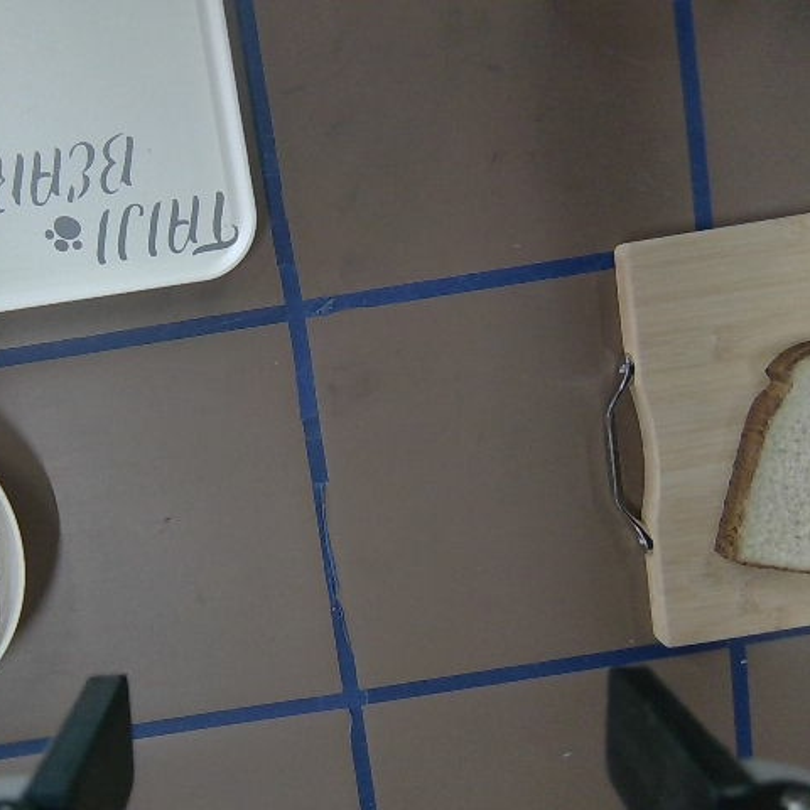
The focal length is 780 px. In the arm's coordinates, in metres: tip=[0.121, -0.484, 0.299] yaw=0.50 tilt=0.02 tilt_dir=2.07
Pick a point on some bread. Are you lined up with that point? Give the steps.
Bread: at (780, 522)
Spot straight below the gripper: (328, 466)
Offset right in the image ≈ 0.255 m
Offset up in the image ≈ -0.034 m
Image right, in the arm's axes = (cos(yaw), sin(yaw)) = (cos(0.50), sin(0.50)) = (0.878, 0.479)
Image up, in the arm's axes = (-sin(yaw), cos(yaw)) = (-0.479, 0.878)
Move = offset right × image right + offset up × image up = 0.255 × (0.878, 0.479) + (-0.034) × (-0.479, 0.878) = (0.240, 0.092) m
Goal = tip + move = (0.121, -0.484) + (0.240, 0.092) = (0.361, -0.392) m
Length of the move = √(0.240² + 0.092²) = 0.257 m
Lined up (within 0.02 m)? 0.257 ≥ 0.02, so no
